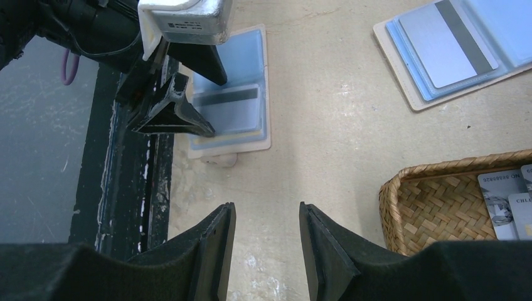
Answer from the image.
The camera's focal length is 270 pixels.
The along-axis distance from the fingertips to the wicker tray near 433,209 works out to 2.1 in.
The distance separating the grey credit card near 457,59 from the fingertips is 9.3 in.
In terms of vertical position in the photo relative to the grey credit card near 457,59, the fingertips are further down.
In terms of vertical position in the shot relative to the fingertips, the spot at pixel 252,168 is further up.
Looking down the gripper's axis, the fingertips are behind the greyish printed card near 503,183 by 2.2 in.
